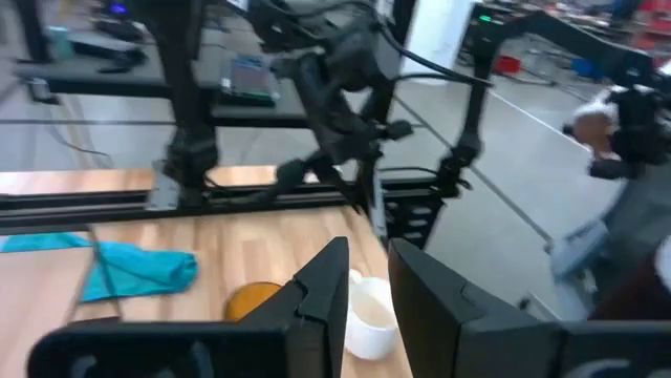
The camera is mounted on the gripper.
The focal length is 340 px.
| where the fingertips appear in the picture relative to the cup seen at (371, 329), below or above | above |
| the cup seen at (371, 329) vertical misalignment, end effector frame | down by 266 mm |
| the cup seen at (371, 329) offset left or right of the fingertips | right by 32 mm |
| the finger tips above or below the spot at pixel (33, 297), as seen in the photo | above |
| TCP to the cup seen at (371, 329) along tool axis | 261 mm |
